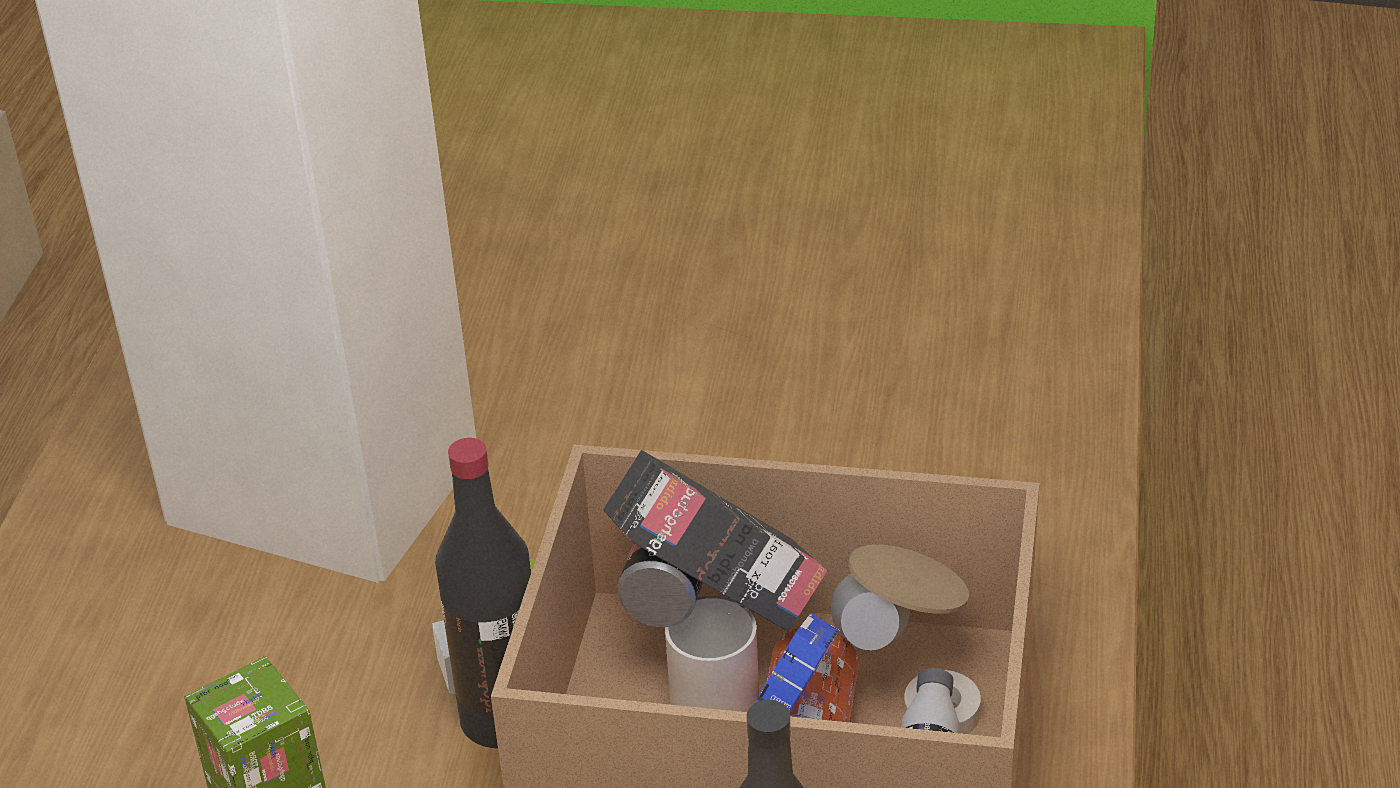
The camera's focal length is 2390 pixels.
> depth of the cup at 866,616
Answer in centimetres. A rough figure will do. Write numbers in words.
one hundred ninety-four centimetres
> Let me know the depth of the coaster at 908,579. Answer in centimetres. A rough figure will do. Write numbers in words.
one hundred ninety-seven centimetres
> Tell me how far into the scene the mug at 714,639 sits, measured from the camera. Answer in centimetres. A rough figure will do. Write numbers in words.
two hundred four centimetres
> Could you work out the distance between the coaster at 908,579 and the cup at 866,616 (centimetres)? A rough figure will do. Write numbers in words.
five centimetres
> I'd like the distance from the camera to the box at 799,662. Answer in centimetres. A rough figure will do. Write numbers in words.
one hundred eighty-six centimetres
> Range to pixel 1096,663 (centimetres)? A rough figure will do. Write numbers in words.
two hundred eight centimetres
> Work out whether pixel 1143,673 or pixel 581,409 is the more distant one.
pixel 1143,673
